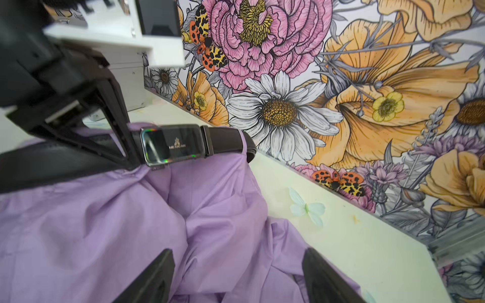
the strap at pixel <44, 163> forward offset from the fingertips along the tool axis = 6.1 cm
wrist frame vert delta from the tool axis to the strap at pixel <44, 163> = 2.1 cm up
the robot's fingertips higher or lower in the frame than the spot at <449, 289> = higher
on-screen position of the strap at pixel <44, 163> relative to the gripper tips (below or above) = above
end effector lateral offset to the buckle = 7.6 cm left
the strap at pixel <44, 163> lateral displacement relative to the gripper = 16.3 cm left
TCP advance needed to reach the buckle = 11.2 cm
